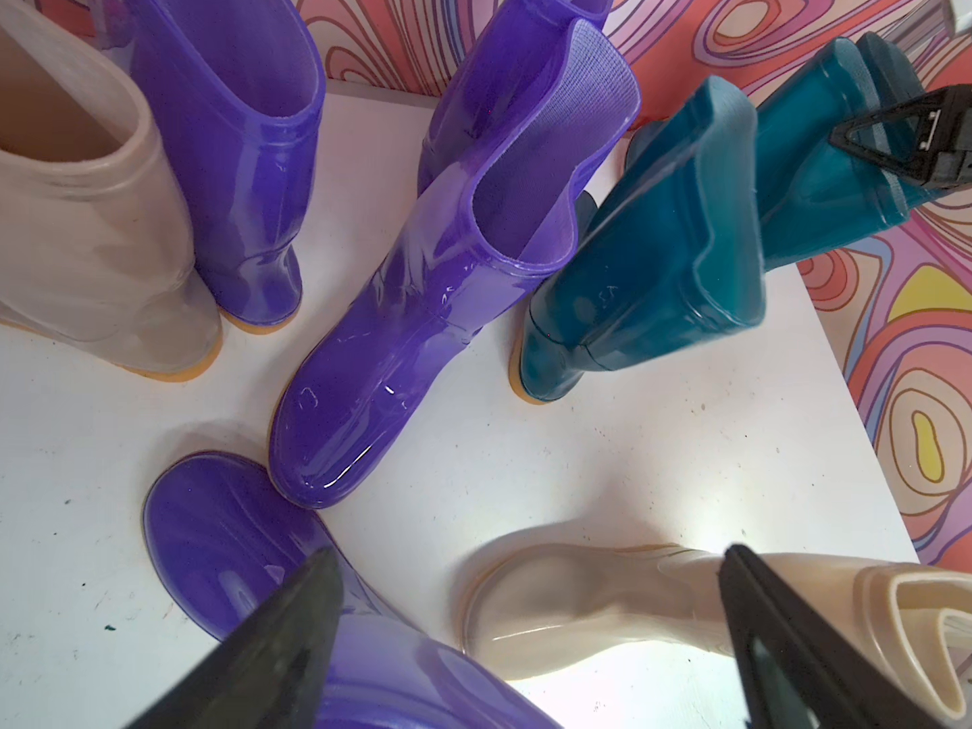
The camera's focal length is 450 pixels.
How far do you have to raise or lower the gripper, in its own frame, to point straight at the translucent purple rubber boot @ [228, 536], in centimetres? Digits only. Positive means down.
14.9
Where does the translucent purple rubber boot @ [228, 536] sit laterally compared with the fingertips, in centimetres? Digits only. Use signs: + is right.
-18.4
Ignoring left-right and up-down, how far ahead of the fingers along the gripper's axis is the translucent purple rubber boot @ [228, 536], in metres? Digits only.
0.128
